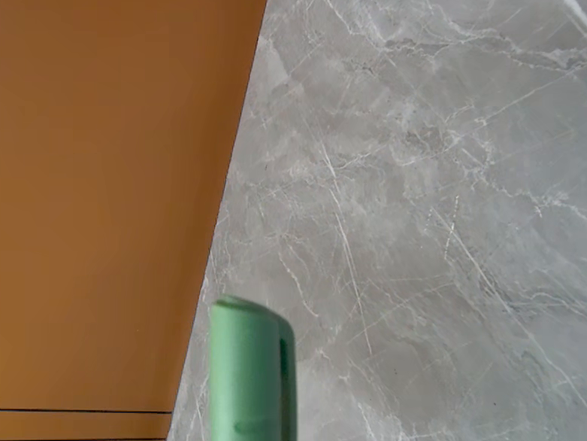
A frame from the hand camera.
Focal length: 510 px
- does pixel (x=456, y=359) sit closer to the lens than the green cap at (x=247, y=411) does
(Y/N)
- N
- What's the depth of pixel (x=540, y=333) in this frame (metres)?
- Roughly 0.29 m
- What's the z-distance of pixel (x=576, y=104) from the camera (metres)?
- Roughly 0.31 m
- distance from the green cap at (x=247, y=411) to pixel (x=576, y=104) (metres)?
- Roughly 0.30 m
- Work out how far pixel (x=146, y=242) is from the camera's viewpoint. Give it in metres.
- Roughly 0.61 m
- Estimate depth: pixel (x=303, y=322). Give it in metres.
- Roughly 0.44 m
